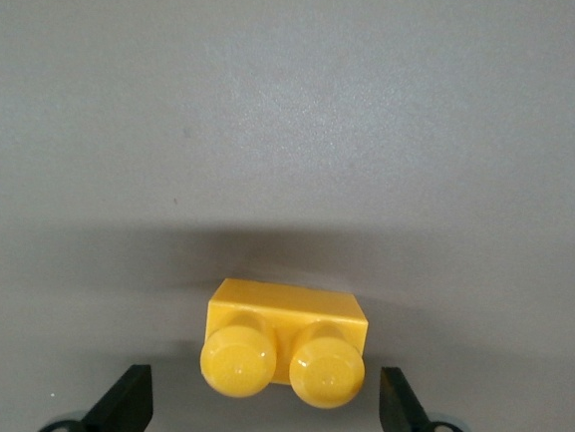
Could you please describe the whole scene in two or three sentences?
A yellow toy brick with two round studs lies on a plain grey surface, with soft shadows around it. Two black gripper fingers are visible at the bottom edge, one on either side of the brick. The rest of the surface is empty apart from a few tiny specks.
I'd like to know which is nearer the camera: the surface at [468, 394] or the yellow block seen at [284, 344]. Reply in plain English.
The yellow block seen at [284, 344] is in front.
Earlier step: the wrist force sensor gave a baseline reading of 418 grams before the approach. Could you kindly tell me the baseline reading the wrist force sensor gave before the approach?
418 grams
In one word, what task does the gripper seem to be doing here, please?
Grasping
